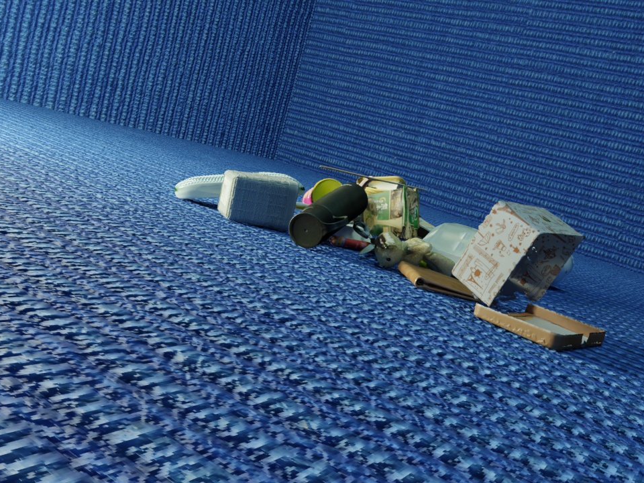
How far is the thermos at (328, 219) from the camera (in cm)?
108.3
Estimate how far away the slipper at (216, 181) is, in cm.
118.0
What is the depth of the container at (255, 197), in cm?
108.9
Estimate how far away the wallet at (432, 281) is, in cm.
97.2
